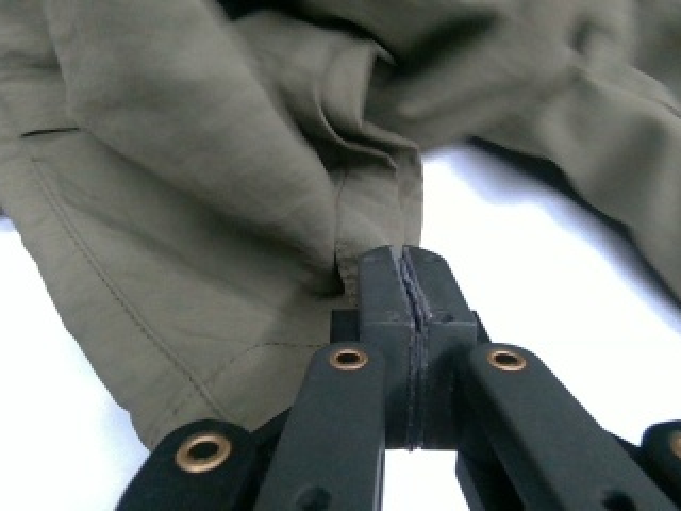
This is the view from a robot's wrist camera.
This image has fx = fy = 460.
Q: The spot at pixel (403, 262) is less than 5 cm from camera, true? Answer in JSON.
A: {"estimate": false}
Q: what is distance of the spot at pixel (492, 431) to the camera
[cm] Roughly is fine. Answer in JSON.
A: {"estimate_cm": 6}
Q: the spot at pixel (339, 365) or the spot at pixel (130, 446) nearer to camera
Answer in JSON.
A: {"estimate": "spot at pixel (339, 365)"}
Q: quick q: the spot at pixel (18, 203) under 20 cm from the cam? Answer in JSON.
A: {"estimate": true}
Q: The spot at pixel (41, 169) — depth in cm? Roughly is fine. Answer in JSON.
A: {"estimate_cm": 14}
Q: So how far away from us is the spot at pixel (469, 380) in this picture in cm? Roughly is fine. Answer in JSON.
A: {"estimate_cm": 7}
